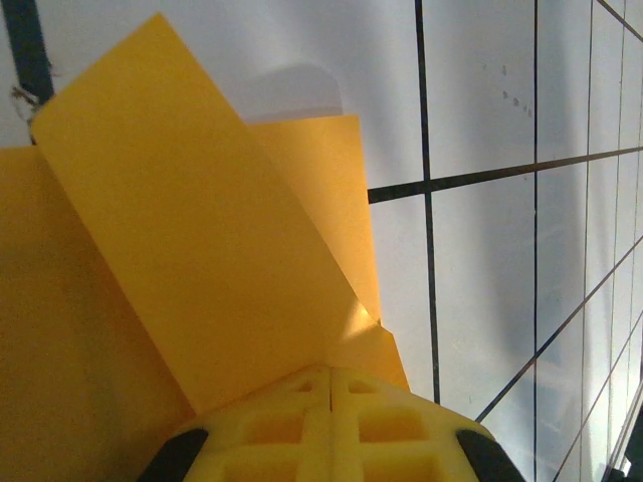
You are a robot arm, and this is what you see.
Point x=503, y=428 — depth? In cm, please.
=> 18.6
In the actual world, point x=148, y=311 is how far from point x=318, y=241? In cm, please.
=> 3.9
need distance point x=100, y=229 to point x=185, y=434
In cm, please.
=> 3.5
